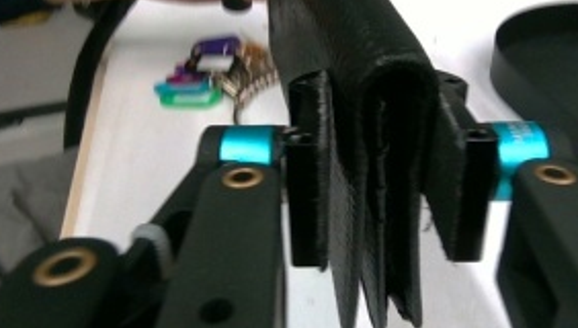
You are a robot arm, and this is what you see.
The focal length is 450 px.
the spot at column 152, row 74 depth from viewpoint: 37.9 cm
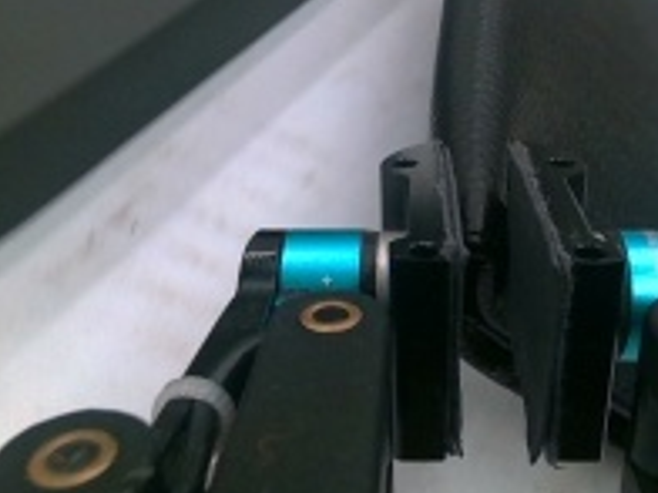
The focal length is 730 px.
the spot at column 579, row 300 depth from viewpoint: 7.8 cm
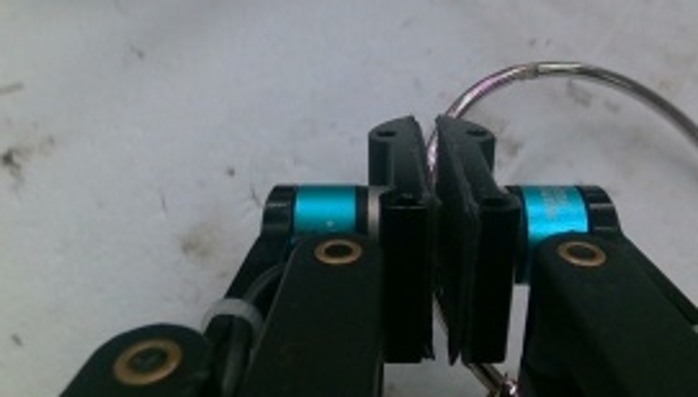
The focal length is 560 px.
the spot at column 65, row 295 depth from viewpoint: 12.3 cm
